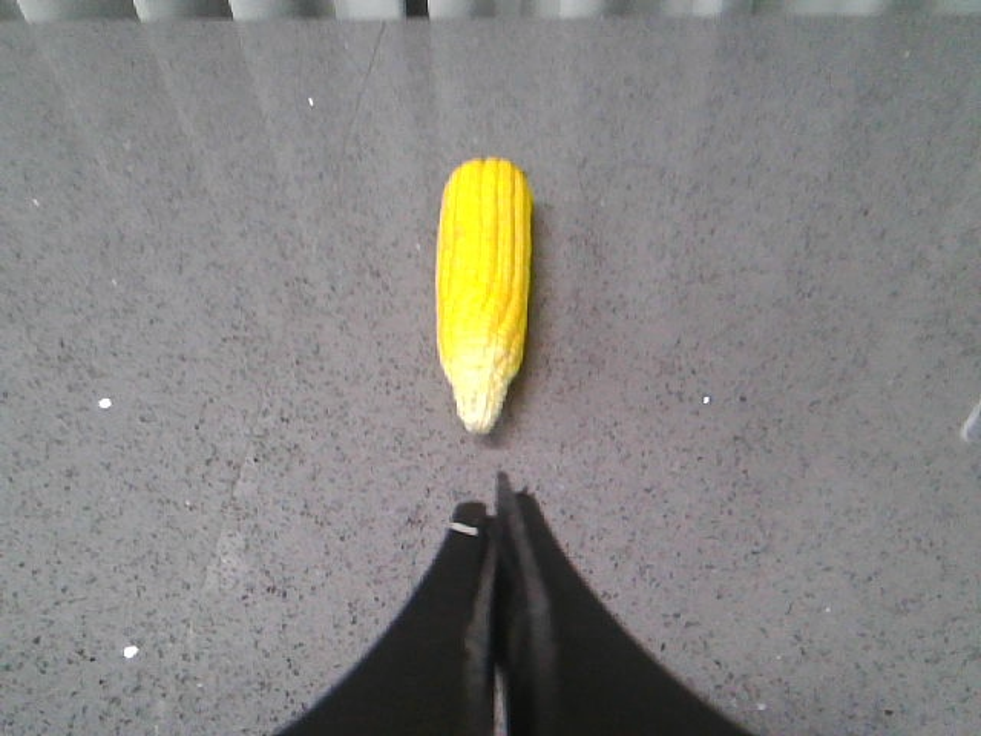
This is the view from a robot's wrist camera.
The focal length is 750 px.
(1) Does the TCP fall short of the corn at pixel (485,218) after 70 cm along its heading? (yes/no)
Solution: no
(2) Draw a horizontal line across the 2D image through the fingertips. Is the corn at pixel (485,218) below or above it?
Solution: above
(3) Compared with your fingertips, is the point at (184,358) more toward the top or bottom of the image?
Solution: top
